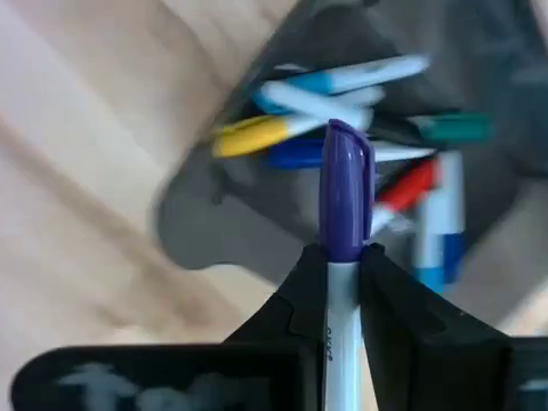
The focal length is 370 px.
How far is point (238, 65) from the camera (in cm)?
19.2
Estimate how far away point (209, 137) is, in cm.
20.3
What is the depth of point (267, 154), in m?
0.21
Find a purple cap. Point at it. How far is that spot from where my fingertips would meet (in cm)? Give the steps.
Where the fingertips would meet: pixel (348, 266), depth ≈ 10.9 cm
Purple cap: pixel (346, 171), depth ≈ 9.7 cm
Ahead = object depth - fingertip depth = 9.7 - 10.9 = -1.2 cm
Right of the fingertips ≈ -0.2 cm
Down from the fingertips ≈ -2.7 cm
Total distance = sqrt(ahead^2 + right^2 + down^2) = sqrt((-1.2)^2 + (-0.2)^2 + (-2.7)^2) = 3.0 cm
